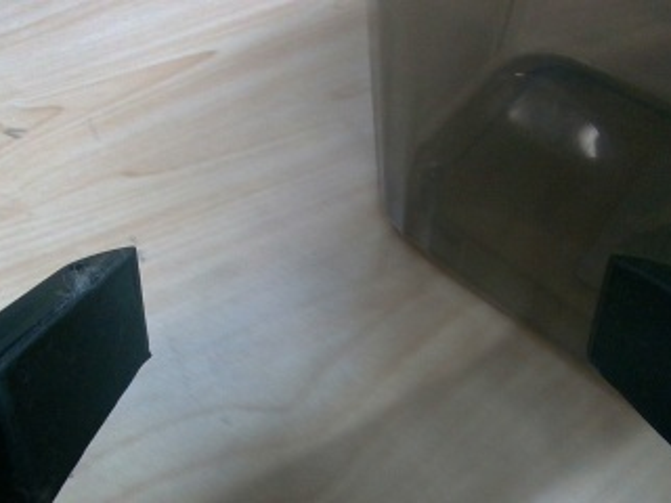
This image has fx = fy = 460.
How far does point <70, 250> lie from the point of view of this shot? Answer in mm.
163 millimeters.

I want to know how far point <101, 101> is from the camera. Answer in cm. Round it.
20 centimeters.

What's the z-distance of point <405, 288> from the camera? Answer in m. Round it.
0.15 meters.

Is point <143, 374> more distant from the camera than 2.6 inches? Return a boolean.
True

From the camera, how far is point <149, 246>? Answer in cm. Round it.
16 centimeters.

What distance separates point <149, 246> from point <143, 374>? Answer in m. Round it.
0.05 meters.

